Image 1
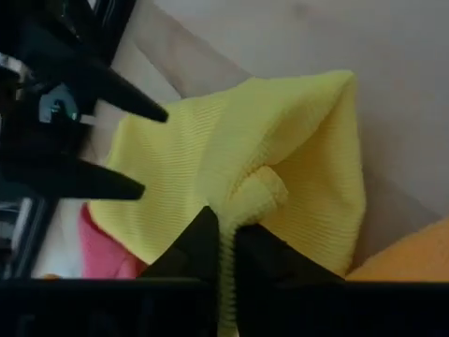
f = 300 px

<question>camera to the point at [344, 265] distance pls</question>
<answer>Close to 12.4 cm.</answer>
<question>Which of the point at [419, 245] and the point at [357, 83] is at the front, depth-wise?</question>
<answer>I'd say the point at [419, 245].</answer>
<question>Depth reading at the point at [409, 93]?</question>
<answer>Approximately 13.3 cm.</answer>
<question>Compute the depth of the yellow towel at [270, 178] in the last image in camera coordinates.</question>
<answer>I'd say 9.7 cm.</answer>
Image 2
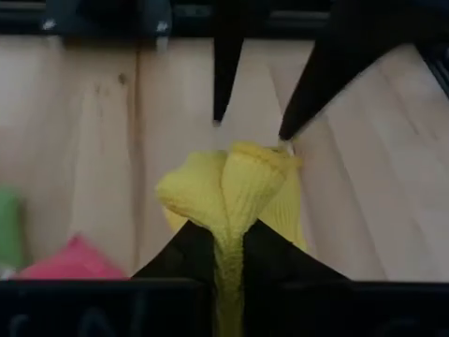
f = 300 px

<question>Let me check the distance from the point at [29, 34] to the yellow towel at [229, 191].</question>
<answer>That's roughly 31.4 cm.</answer>
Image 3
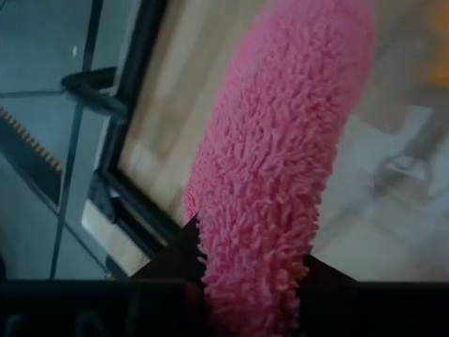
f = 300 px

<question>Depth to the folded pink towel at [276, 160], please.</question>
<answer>Around 7.1 cm.</answer>
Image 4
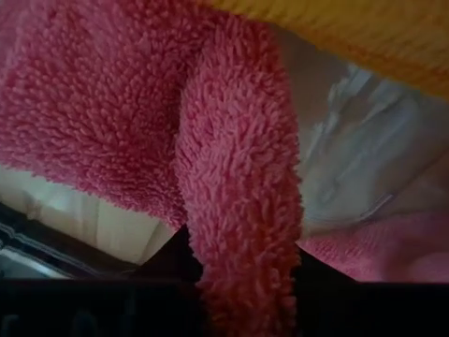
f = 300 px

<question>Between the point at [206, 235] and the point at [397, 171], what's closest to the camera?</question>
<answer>Pretty sure it's the point at [206, 235].</answer>
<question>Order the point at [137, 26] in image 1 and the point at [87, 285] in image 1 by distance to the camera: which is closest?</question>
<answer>That's the point at [87, 285] in image 1.</answer>
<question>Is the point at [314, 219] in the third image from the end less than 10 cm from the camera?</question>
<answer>nope</answer>
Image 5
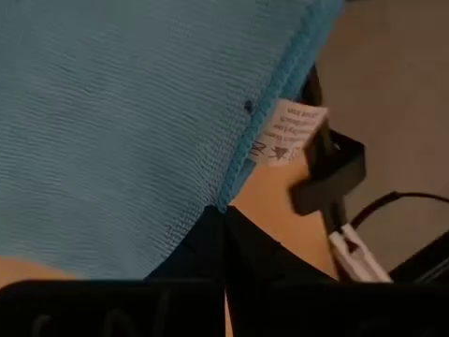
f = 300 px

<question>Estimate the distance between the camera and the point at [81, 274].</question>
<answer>I'd estimate 14.3 cm.</answer>
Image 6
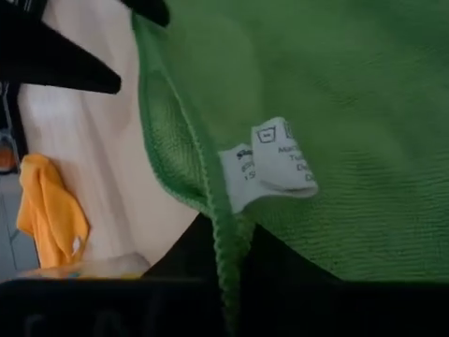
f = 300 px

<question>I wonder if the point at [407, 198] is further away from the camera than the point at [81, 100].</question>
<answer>nope</answer>
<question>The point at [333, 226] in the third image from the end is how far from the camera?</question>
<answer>About 17.2 cm.</answer>
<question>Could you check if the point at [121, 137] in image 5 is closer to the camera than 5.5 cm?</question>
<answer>nope</answer>
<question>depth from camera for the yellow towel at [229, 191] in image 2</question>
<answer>It's about 9.7 cm away.</answer>
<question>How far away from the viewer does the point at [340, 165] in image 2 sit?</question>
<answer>It's about 28.3 cm away.</answer>
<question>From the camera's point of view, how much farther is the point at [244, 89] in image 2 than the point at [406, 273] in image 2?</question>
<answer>I'd say 6.6 cm.</answer>
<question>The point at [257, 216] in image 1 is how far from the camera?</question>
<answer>9.1 cm or so.</answer>
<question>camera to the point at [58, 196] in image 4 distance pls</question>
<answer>24.2 cm from the camera.</answer>
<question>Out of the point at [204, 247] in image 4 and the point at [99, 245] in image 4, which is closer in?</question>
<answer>The point at [204, 247] in image 4 is closer.</answer>
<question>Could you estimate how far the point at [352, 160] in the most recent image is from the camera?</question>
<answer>The depth is 15.2 cm.</answer>
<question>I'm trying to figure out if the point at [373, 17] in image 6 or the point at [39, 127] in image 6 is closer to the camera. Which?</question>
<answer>The point at [373, 17] in image 6 is nearer the lens.</answer>
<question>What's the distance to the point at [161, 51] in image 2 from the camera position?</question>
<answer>Its depth is about 31.4 cm.</answer>
